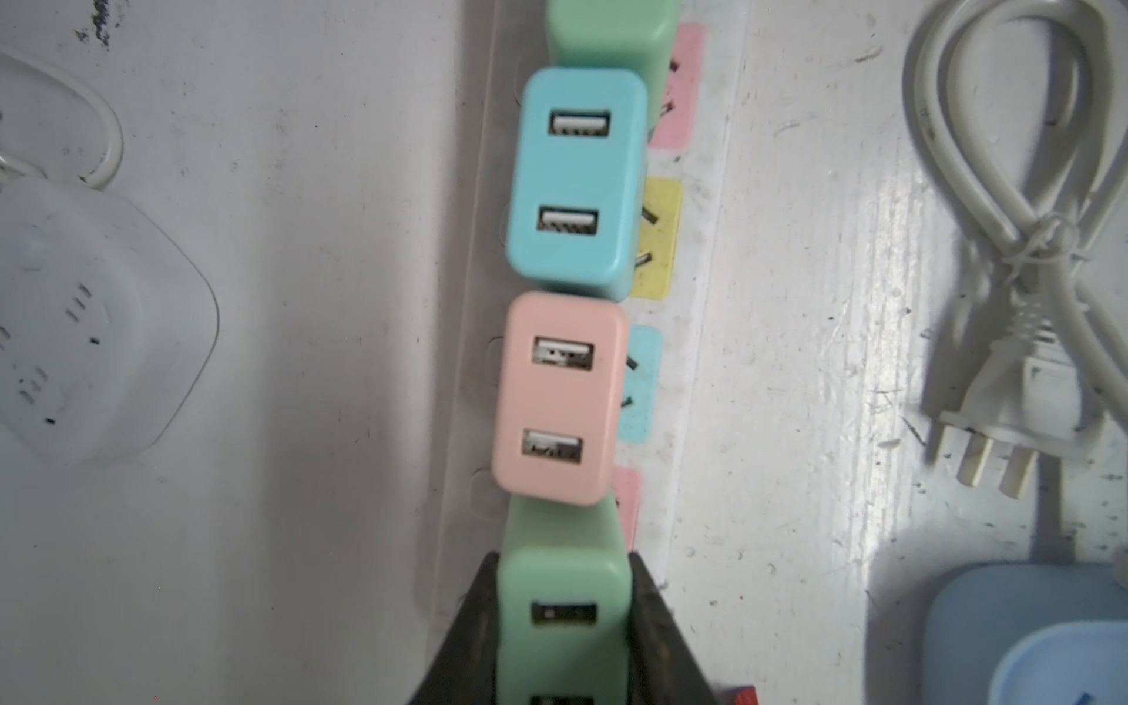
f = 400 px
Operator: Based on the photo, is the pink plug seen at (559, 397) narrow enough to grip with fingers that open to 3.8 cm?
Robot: Yes.
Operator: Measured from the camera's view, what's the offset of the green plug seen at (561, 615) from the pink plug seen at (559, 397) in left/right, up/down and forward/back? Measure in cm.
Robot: Right by 0.1 cm, down by 3.8 cm, back by 0.6 cm.
